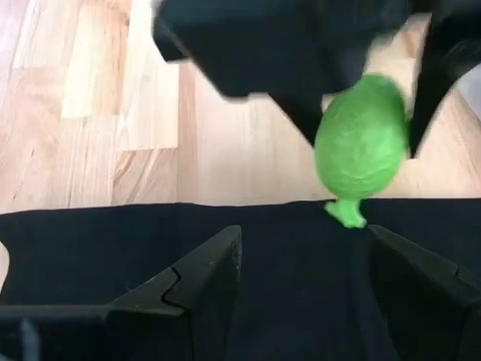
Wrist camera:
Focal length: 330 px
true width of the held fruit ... 4.7 cm
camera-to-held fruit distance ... 15.8 cm
